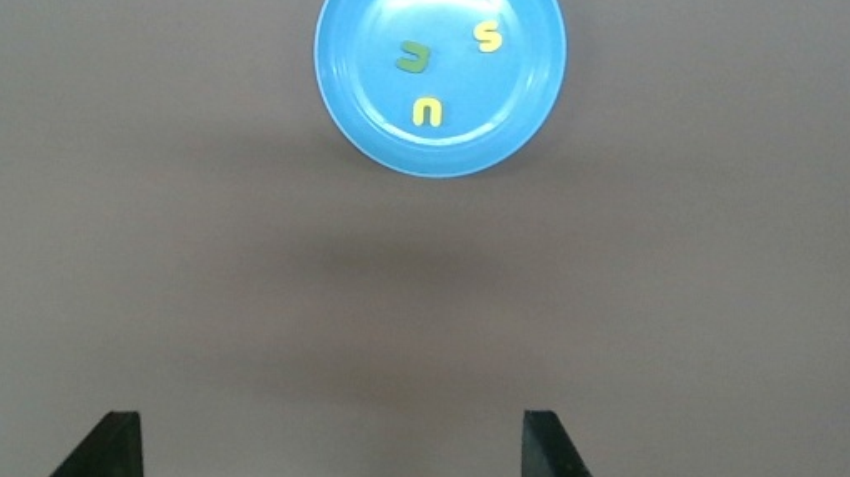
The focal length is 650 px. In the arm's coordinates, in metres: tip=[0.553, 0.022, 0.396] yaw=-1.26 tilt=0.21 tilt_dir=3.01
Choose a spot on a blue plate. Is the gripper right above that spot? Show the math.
Blue plate: at (362, 0)
Going straight down, the gripper lands at: (404, 126)
Error right in the picture ≈ -0.033 m
Error up in the picture ≈ 0.102 m
Picture right, in the arm's axes = (cos(yaw), sin(yaw)) = (cos(-1.26), sin(-1.26)) = (0.306, -0.952)
Picture up, in the arm's axes = (-sin(yaw), cos(yaw)) = (0.952, 0.306)
Move = error right * picture right + error up * picture up = -0.033 * (0.306, -0.952) + 0.102 * (0.952, 0.306) = (0.087, 0.063) m
New position = tip + move = (0.553, 0.022) + (0.087, 0.063) = (0.640, 0.085) m
Distance to move = sqrt(0.087^2 + 0.063^2) = 0.107 m
Lined up (within 0.02 m)? 0.107 >= 0.02, so no
